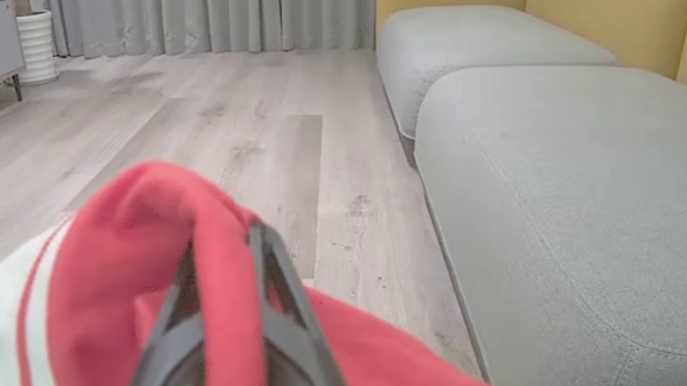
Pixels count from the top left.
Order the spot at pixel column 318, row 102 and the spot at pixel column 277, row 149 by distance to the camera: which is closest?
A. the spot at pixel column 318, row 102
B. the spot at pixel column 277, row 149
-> B
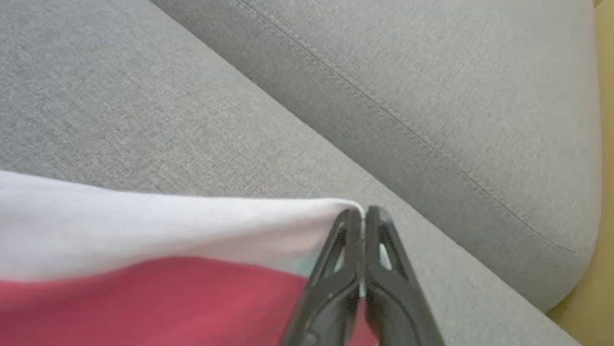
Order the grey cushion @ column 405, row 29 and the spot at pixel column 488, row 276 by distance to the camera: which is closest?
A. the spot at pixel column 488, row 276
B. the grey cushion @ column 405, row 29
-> A
